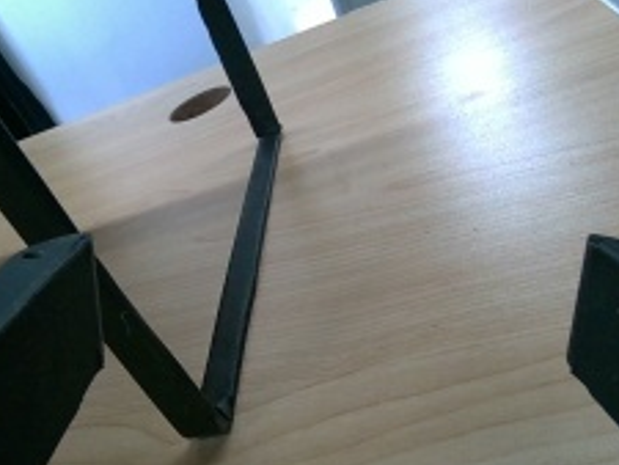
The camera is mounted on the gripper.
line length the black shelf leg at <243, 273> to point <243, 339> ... 4 cm
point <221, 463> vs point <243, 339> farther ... point <243, 339>
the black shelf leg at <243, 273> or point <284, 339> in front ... point <284, 339>
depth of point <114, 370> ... 22 cm
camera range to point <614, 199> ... 19 cm
